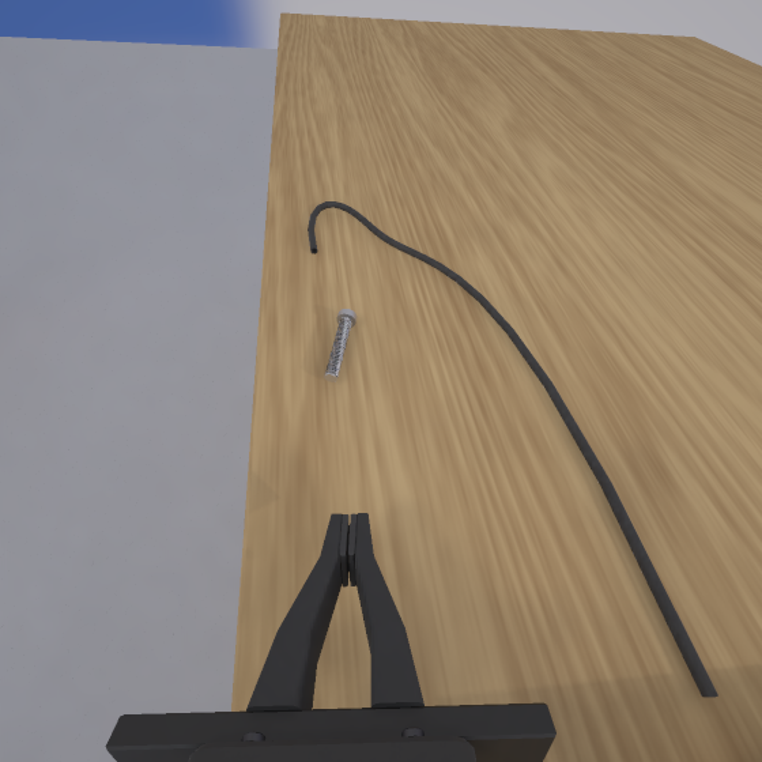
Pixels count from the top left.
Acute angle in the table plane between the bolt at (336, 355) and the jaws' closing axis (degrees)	81
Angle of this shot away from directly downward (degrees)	36
